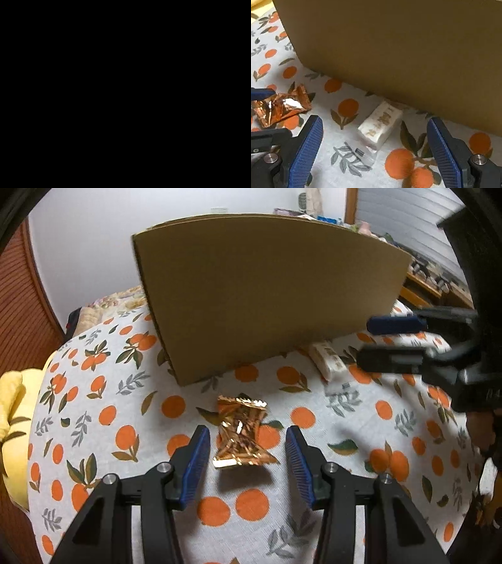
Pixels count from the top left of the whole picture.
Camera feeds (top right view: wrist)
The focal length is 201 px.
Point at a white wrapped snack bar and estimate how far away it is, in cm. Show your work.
Pixel: (380, 126)
Opposite edges: (370, 114), (392, 131)
Apparent span = sqrt((392 - 370)**2 + (131 - 114)**2) = 28 px
Actual span ~ 2.3 cm
Distance from the camera = focal length * actual span / apparent span = 201 * 2.3 / 28 = 16.5 cm
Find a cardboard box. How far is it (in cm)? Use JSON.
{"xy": [445, 53], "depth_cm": 11.7}
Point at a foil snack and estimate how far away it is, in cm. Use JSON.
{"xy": [282, 108], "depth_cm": 19.1}
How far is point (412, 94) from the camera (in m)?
0.168
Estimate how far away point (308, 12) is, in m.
0.156
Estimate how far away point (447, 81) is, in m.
0.134
